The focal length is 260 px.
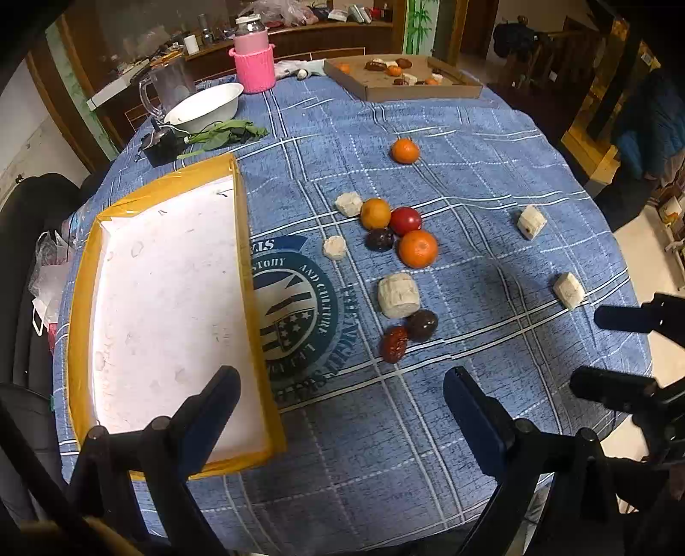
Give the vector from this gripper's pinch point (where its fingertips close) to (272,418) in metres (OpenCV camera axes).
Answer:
(-0.047, 0.052, 0.035)

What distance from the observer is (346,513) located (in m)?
0.15

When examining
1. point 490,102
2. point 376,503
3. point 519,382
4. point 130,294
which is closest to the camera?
point 376,503

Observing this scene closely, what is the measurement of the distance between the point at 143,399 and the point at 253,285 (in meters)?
0.16

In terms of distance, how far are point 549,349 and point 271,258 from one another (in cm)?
29.1

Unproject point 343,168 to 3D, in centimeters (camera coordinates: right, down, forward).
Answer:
(0.4, -15.0, 28.9)

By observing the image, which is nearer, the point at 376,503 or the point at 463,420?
the point at 463,420

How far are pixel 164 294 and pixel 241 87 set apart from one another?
14.60 inches

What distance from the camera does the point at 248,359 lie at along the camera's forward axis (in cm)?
20.4

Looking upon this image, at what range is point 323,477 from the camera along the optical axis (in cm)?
16.3

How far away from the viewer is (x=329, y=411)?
186 mm

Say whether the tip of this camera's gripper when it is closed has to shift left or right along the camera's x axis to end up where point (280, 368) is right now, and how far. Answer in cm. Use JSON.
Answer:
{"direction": "left", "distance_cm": 4.8}

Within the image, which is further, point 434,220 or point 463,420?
point 434,220

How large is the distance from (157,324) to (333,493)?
221 mm

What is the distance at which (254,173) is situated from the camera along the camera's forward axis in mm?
290

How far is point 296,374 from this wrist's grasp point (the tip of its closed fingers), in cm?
8.0

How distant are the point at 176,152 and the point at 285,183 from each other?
22.2cm

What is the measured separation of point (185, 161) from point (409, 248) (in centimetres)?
32.4

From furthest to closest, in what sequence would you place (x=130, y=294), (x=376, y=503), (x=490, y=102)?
(x=490, y=102), (x=130, y=294), (x=376, y=503)

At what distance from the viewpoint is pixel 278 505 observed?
0.15 meters

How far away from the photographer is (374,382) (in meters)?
0.20

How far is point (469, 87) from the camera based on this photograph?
375mm

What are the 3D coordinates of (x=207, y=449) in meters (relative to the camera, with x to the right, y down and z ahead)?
(-0.046, 0.054, 0.072)

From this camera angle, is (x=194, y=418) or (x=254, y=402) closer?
(x=194, y=418)

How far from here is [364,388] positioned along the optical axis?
19.5cm

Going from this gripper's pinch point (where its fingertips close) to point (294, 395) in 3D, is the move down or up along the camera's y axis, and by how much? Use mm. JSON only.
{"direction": "down", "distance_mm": 44}

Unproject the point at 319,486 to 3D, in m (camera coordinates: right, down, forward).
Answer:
(-0.016, 0.145, 0.159)
